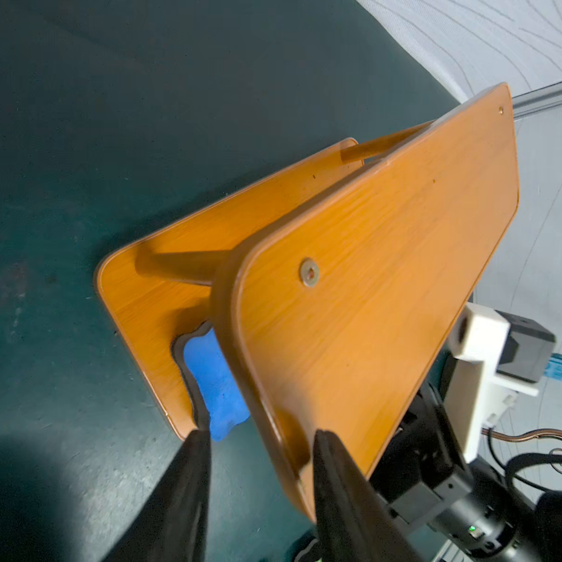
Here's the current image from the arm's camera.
Along the approach direction, how far is the metal screw seen at (x=307, y=268) past the fingertips? Use centimeters. Answer in JSON.
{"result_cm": 2.1}

What planar nudge makes the fingers point straight at the metal screw seen at (x=307, y=268)? Use centimeters. Answer in JSON. Use signs: + is left and down.
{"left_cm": -1.3, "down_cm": -4.7}

